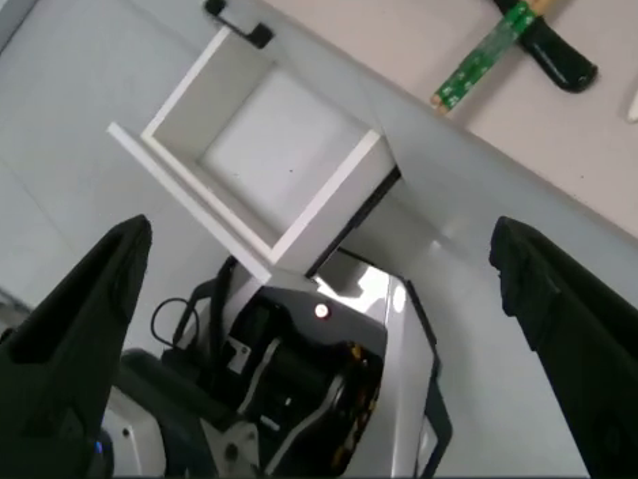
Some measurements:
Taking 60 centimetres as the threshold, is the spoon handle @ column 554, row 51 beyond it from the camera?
no
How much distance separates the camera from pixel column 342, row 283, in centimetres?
85.3
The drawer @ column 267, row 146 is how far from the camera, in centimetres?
78.2
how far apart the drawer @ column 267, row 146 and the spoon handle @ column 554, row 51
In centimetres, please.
57.5
